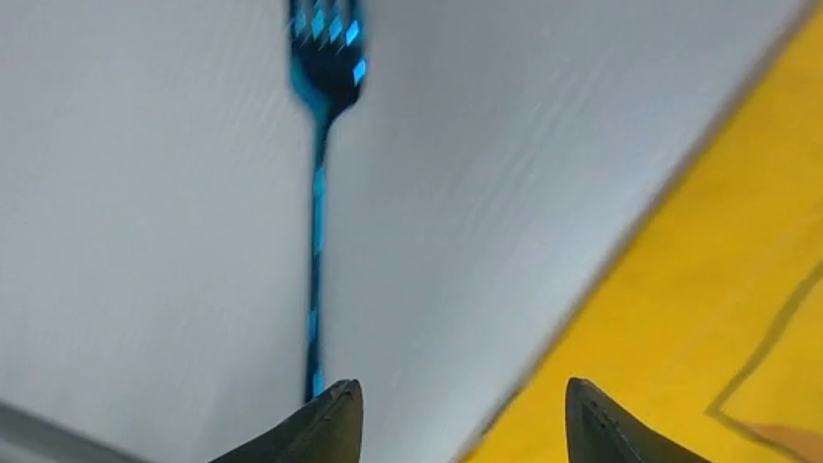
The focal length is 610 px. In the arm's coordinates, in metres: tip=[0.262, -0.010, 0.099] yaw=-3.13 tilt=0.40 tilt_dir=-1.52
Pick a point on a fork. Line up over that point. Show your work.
Fork: pixel (328, 67)
Going straight down, the gripper lands at: (468, 267)
Offset right in the image ≈ -0.044 m
Offset up in the image ≈ 0.070 m
Image right, in the arm's axes = (cos(yaw), sin(yaw)) = (cos(-3.13), sin(-3.13)) = (-1.000, -0.012)
Image up, in the arm's axes = (-sin(yaw), cos(yaw)) = (0.012, -1.000)
Move = offset right × image right + offset up × image up = -0.044 × (-1.000, -0.012) + 0.070 × (0.012, -1.000) = (0.045, -0.069) m
Target = tip + move = (0.262, -0.010) + (0.045, -0.069) = (0.307, -0.079) m
Distance to move = √(0.045² + (-0.069)²) = 0.082 m
Lined up before moving (within 0.02 m)? 0.082 ≥ 0.02, so no
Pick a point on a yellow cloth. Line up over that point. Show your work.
Yellow cloth: pixel (766, 325)
Going straight down, the gripper lands at: (468, 267)
Offset right in the image ≈ 0.112 m
Offset up in the image ≈ -0.020 m
Image right, in the arm's axes = (cos(yaw), sin(yaw)) = (cos(-3.13), sin(-3.13)) = (-1.000, -0.012)
Image up, in the arm's axes = (-sin(yaw), cos(yaw)) = (0.012, -1.000)
Move = offset right × image right + offset up × image up = 0.112 × (-1.000, -0.012) + (-0.020) × (0.012, -1.000) = (-0.112, 0.019) m
Target = tip + move = (0.262, -0.010) + (-0.112, 0.019) = (0.150, 0.009) m
Distance to move = √((-0.112)² + 0.019²) = 0.114 m
Lined up before moving (within 0.02 m)? 0.114 ≥ 0.02, so no
